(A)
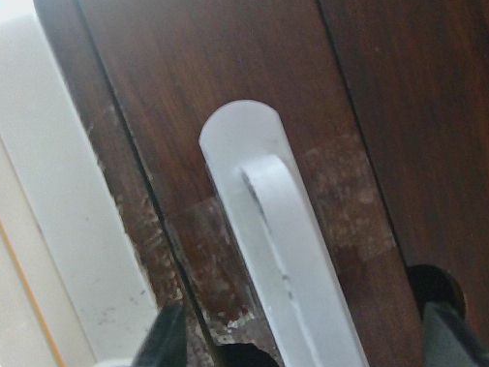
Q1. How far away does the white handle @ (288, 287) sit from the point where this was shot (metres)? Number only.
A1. 0.14

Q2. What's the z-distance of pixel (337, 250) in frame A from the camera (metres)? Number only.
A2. 0.17

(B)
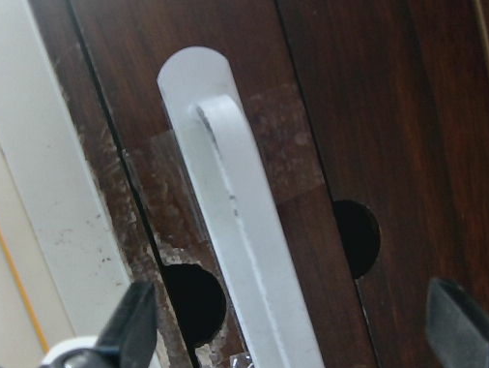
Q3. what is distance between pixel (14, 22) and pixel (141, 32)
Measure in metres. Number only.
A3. 0.05

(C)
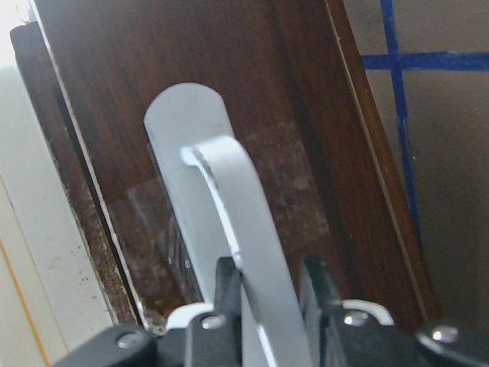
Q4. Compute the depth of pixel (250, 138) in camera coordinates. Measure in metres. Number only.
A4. 0.19

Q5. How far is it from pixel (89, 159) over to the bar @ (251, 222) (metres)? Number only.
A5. 0.07

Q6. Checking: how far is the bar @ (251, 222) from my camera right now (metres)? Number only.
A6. 0.14

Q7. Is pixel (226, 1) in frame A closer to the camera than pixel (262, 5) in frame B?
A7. Yes

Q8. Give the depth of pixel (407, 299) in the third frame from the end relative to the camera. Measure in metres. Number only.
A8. 0.17

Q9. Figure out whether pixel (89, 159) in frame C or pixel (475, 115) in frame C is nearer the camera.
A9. pixel (89, 159) in frame C

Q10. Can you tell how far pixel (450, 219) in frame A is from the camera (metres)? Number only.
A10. 0.17

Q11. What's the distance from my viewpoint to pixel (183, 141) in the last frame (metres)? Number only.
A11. 0.16

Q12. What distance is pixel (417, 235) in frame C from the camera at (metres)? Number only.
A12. 0.33

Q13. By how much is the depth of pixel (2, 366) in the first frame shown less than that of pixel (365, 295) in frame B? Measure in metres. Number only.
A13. 0.05

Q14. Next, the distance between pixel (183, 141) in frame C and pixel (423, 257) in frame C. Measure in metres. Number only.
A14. 0.23

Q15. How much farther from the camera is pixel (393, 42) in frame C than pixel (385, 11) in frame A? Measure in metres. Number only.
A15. 0.11

